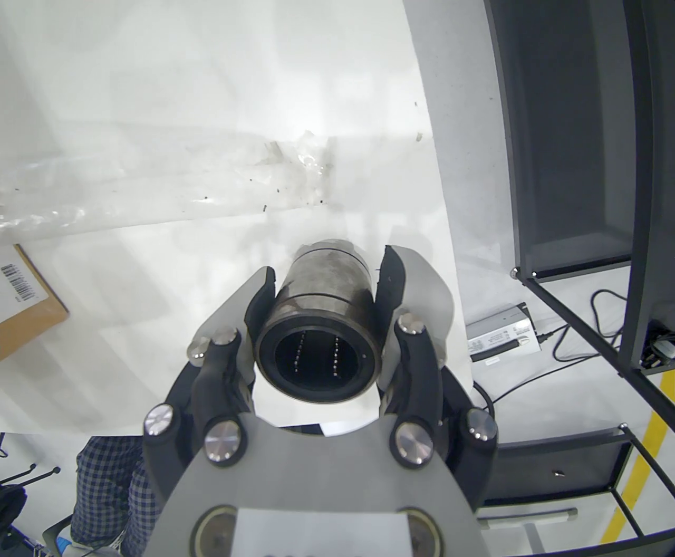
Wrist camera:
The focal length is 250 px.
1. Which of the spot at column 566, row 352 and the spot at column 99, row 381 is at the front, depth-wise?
spot at column 99, row 381
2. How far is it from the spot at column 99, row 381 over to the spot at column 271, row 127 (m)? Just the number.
0.327
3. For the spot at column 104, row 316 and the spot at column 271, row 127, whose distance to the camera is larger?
spot at column 104, row 316
